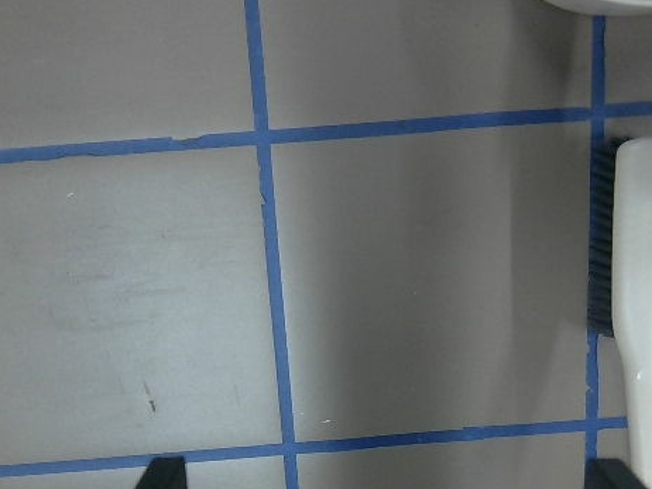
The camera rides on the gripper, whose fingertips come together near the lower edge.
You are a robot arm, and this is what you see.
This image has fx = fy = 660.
What horizontal-and-vertical displacement aligns the gripper with the brush at pixel (634, 169)? Answer: 6.8 inches to the right and 3.0 inches up to line up with the brush at pixel (634, 169).
Please report the distance between the lens and the brush at pixel (634, 169). Answer: About 16.8 inches.
